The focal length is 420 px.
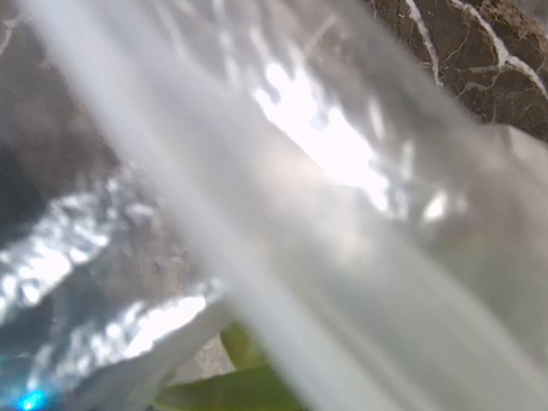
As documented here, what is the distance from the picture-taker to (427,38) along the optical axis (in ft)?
0.930

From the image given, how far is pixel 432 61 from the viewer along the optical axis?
282mm

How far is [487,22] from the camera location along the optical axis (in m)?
0.273

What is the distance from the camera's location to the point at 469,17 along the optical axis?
276 millimetres

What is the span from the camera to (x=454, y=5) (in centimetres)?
27.9

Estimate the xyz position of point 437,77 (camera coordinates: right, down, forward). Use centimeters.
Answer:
(11.5, -8.3, 28.1)

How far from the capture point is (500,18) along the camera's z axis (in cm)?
27.1

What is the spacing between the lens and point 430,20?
0.929 ft

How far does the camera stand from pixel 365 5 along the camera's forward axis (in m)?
0.296

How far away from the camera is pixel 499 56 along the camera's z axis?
270 millimetres
